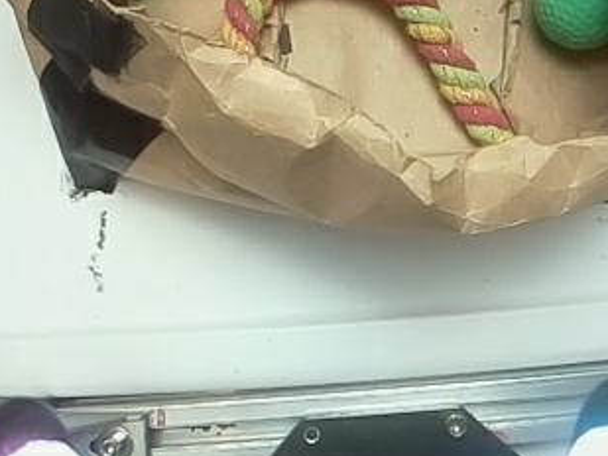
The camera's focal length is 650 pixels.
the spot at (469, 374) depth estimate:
29.3 cm.
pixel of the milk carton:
Not found.
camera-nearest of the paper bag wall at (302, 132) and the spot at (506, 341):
The paper bag wall at (302, 132).
